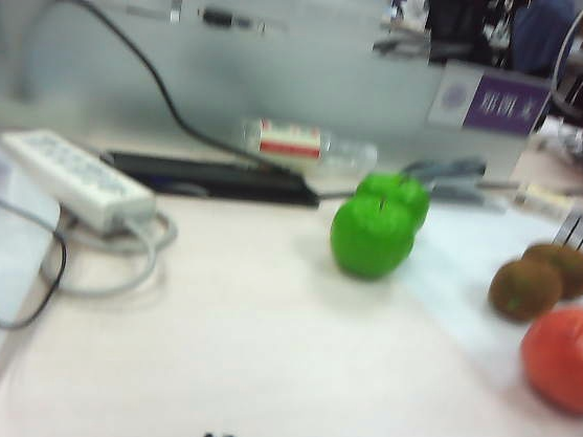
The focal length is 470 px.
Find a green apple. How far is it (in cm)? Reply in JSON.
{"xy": [374, 230], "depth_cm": 42.6}
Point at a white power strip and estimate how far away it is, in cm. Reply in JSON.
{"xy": [102, 196], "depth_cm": 41.7}
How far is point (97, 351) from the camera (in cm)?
32.3
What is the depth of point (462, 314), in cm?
44.2
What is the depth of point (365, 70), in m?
0.649
